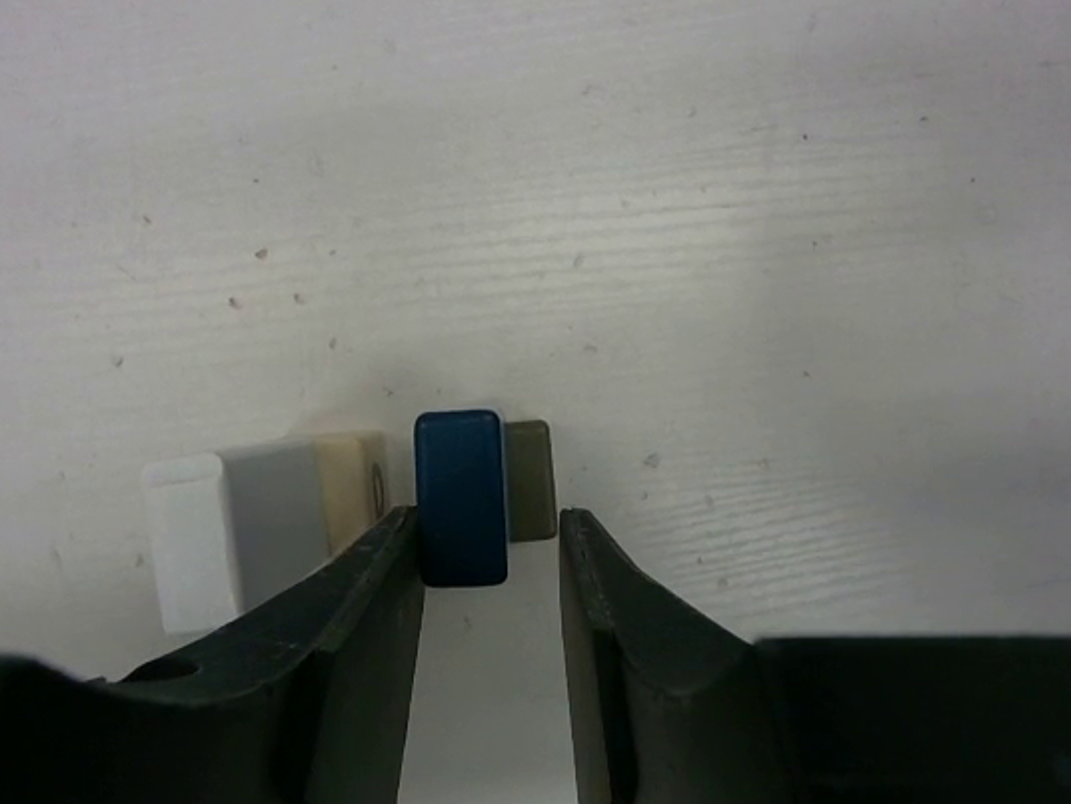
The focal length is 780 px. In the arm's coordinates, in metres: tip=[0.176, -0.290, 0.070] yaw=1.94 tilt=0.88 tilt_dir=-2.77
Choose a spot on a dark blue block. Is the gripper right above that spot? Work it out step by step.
Dark blue block: at (458, 445)
Going straight down, the gripper lands at: (483, 564)
Error right in the image: about -0.003 m
Error up in the image: about 0.022 m
Image right, in the arm's axes = (cos(yaw), sin(yaw)) = (cos(1.94), sin(1.94)) = (-0.361, 0.933)
Image up, in the arm's axes = (-sin(yaw), cos(yaw)) = (-0.933, -0.361)
Move = error right * image right + error up * image up = -0.003 * (-0.361, 0.933) + 0.022 * (-0.933, -0.361) = (-0.019, -0.011) m
Target = tip + move = (0.176, -0.290) + (-0.019, -0.011) = (0.157, -0.301) m
Distance to move = sqrt((-0.019)^2 + (-0.011)^2) = 0.022 m
Lined up (within 0.02 m)? 0.022 >= 0.02, so no
